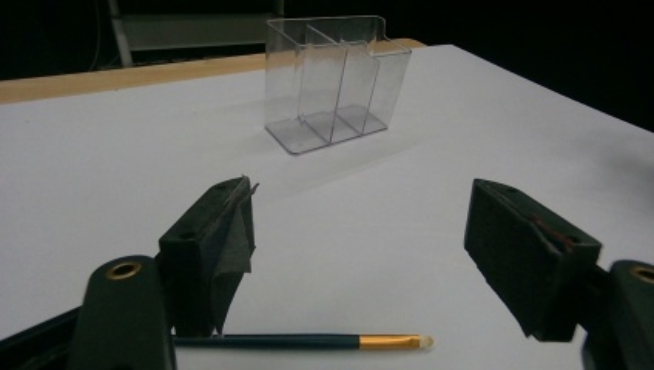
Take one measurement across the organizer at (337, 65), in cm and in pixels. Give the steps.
Physical span: about 13.0 cm
Edges: (266, 84), (400, 84)
Span in pixels = 400 - 266 = 134 px
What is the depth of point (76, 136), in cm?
28.3
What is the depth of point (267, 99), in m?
0.315
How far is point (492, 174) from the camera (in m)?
0.335
